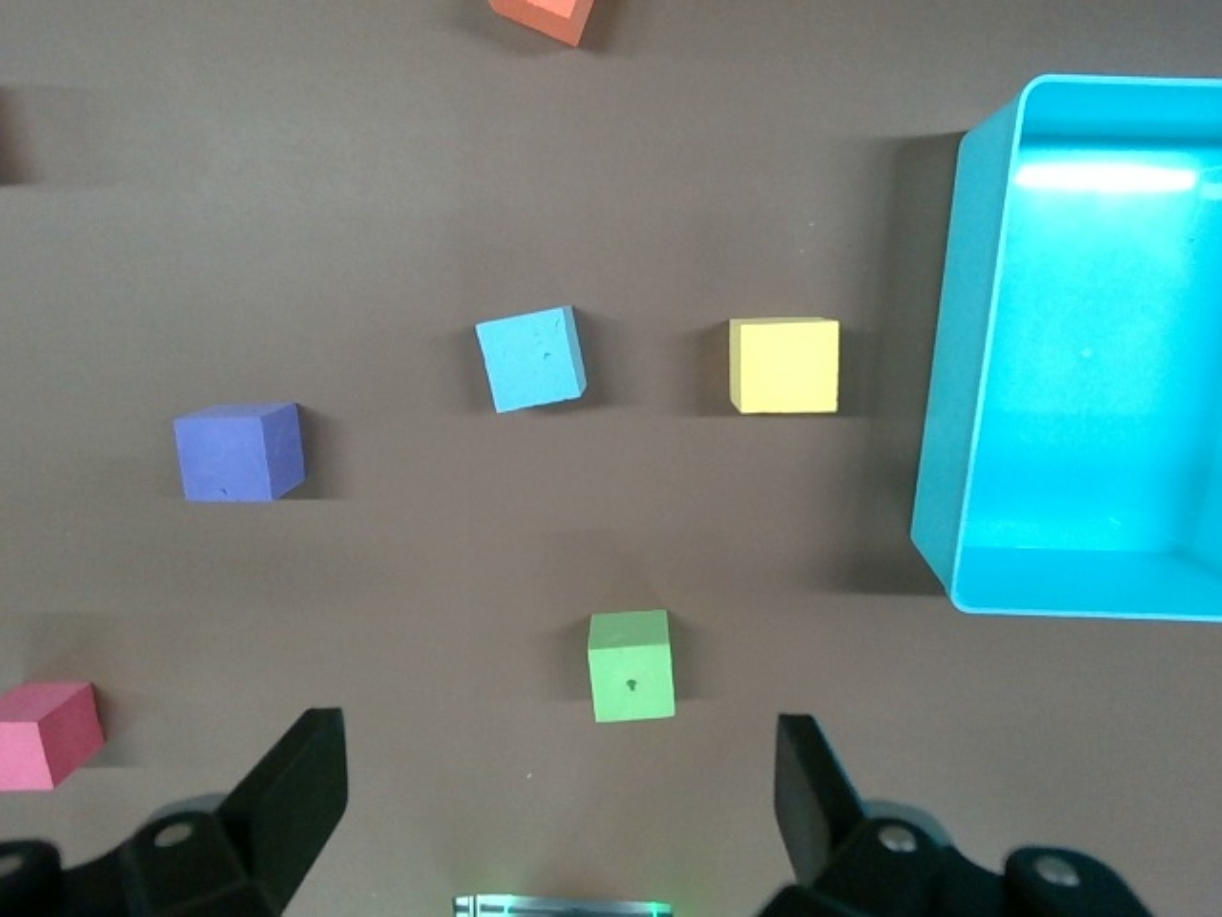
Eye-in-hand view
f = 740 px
Which side of the yellow cube at pixel (783,358), right or left from the camera's view, can a gripper come in from sideways with no risk of bumping the light-blue block at pixel (531,352)?
(A) left (B) right
Answer: B
Tapping the light-blue block at pixel (531,352) on its right side as the camera sees it: will that move the light-blue block at pixel (531,352) away from the yellow cube at pixel (783,358)?
(A) yes (B) no
Answer: A
